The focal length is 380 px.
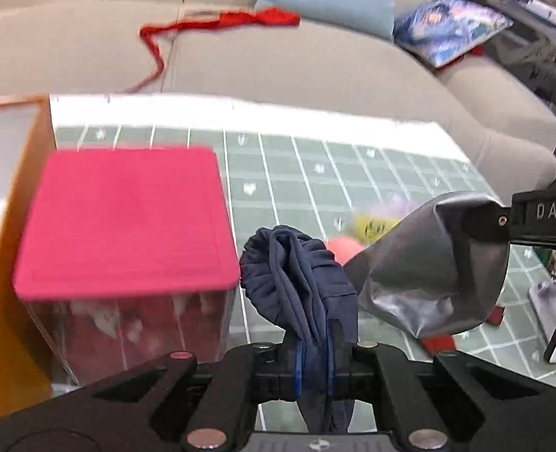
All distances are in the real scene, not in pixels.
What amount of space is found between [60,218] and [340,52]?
0.78m

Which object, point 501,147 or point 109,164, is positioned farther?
point 501,147

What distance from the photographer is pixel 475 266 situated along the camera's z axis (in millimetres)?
193

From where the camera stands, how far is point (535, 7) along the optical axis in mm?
847

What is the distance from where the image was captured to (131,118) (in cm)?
46.5

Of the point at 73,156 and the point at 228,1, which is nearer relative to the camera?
the point at 73,156

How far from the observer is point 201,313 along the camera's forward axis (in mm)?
205

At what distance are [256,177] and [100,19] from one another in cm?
66.2

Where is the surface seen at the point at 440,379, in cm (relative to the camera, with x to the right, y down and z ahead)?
(3.8, 3.7, 7.9)

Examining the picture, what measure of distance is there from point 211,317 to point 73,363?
0.10m

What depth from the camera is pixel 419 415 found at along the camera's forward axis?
0.202 ft

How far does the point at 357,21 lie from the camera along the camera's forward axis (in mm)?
976

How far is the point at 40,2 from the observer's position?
830 millimetres

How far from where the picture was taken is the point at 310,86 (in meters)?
0.65

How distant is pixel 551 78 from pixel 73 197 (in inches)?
76.11

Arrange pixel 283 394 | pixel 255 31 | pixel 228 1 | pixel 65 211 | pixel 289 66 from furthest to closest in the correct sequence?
pixel 228 1
pixel 255 31
pixel 289 66
pixel 65 211
pixel 283 394

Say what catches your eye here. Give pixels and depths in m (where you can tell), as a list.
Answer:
- green checked mat (368,165): 0.499 m
- silver cloth (428,276): 0.213 m
- pink lid (125,226): 0.188 m
- pink ball (345,248)
- orange open box (9,266): 0.172 m
- navy blue cloth (297,276): 0.130 m

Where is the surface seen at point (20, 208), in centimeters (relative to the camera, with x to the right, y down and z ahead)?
(-16.3, -1.2, 19.8)
